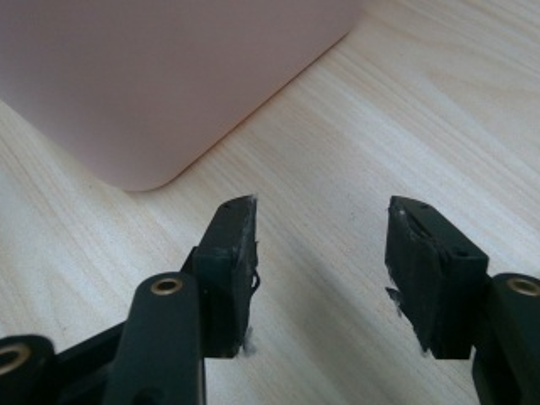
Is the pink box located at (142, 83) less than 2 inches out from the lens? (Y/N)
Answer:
N
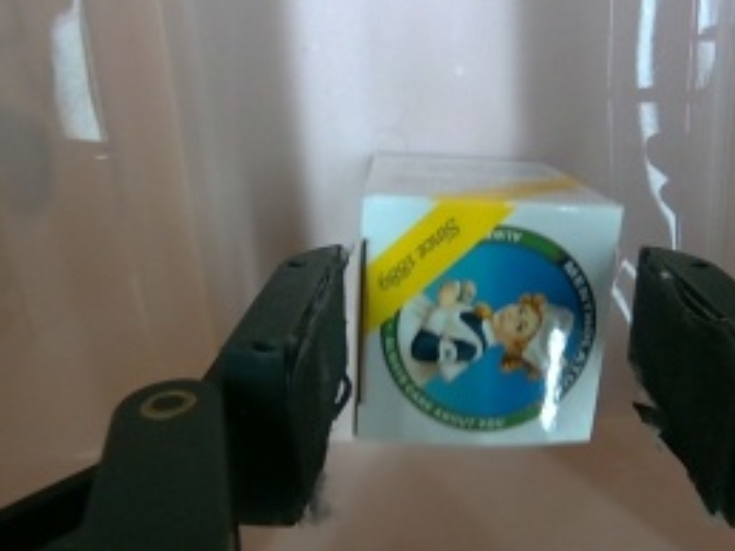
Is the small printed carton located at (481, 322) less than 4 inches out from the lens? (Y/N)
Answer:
N
